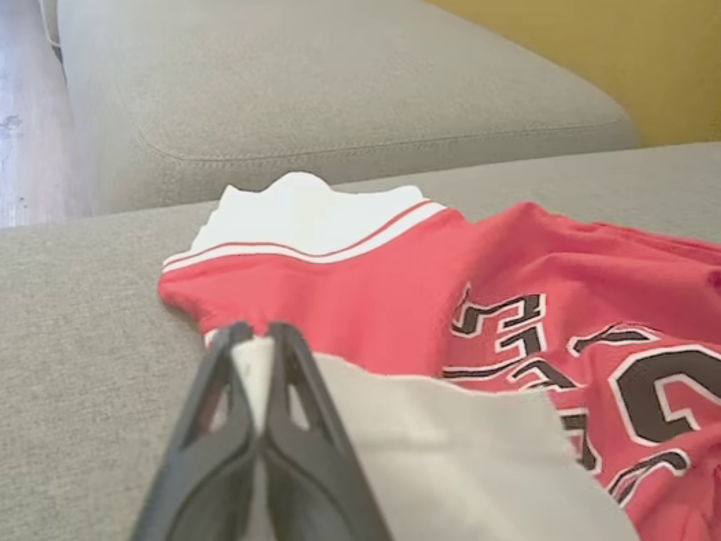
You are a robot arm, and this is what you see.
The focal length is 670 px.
depth of the surface at x=389, y=156
In millimeters, please. Answer in JSON.

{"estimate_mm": 621}

Roughly how much farther back than the surface at x=426, y=103 is the surface at x=37, y=22? In millimeters, please. Answer in JSON.

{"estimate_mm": 1455}

Please verify whether the lens is less than 130 mm from the surface at x=77, y=501. Answer in JSON.

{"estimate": false}

Estimate, in the real 3D scene, the distance from the surface at x=208, y=299 to the surface at x=389, y=156. In millimeters, please. Answer in JSON.

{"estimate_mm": 367}

